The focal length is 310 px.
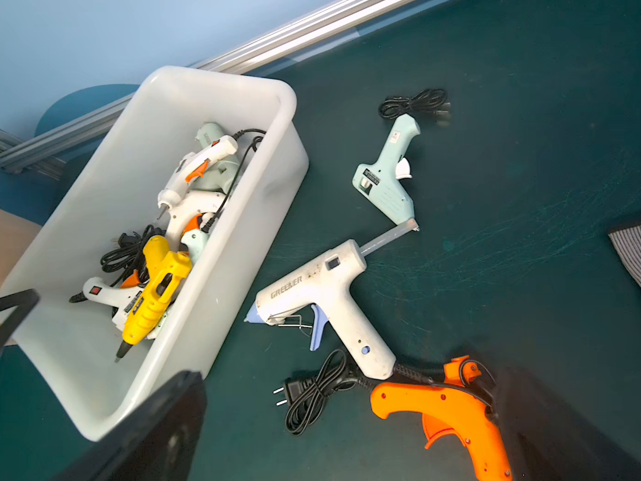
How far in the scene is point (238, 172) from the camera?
19.23 inches

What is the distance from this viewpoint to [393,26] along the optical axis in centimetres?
50.9

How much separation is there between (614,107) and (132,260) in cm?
68.5

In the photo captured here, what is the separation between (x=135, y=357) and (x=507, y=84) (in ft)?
1.935

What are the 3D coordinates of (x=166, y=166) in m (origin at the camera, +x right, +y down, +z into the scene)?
(-0.265, -0.123, 0.555)

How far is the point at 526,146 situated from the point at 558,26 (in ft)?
0.631

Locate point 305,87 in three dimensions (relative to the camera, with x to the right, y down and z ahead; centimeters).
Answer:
(-2.5, -25.7, 54.2)

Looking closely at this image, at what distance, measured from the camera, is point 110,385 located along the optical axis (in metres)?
0.358

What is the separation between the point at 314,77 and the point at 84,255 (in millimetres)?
460

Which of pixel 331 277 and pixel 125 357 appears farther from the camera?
pixel 125 357

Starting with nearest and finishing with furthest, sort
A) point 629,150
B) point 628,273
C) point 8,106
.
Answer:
point 628,273
point 629,150
point 8,106

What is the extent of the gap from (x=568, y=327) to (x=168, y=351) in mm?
394

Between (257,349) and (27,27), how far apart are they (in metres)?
0.595

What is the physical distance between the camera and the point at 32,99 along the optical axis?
0.626 m

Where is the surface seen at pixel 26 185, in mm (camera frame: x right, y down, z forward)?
(-642, -116, 726)

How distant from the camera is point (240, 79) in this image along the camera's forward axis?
422 millimetres

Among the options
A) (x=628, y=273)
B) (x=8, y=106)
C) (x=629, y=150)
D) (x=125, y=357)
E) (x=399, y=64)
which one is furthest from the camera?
(x=8, y=106)

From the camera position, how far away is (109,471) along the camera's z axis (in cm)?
7.1

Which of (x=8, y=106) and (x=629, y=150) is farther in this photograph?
(x=8, y=106)

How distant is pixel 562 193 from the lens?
1.076 ft

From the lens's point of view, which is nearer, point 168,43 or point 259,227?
point 259,227

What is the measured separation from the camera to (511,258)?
331mm

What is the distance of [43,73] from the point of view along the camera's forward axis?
1.900 ft
